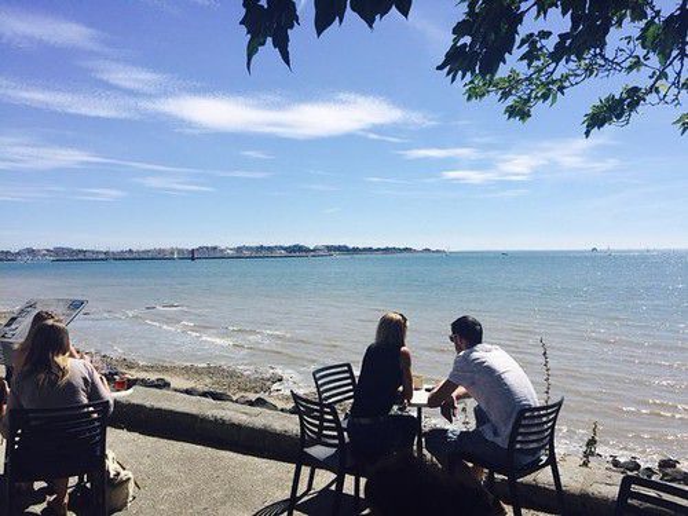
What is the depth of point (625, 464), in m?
7.63
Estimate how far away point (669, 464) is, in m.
8.19
